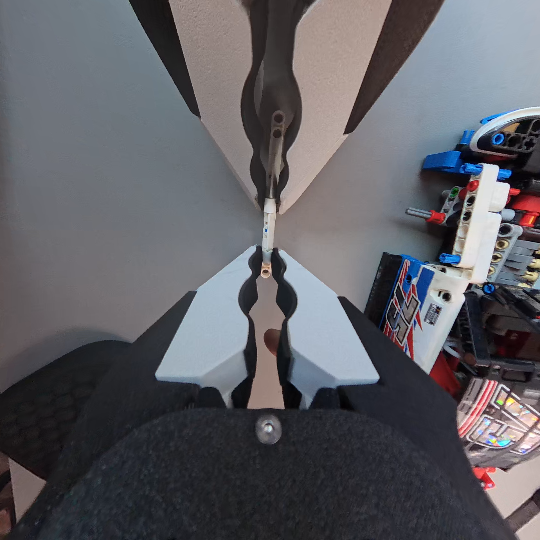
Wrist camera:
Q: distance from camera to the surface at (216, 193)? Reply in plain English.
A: Its depth is about 15.3 cm.
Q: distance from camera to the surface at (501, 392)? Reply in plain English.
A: Its depth is about 12.0 cm.
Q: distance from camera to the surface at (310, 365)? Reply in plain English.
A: Its depth is about 6.7 cm.
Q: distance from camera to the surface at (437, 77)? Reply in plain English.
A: Its depth is about 13.1 cm.
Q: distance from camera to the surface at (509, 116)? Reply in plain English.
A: Its depth is about 11.3 cm.
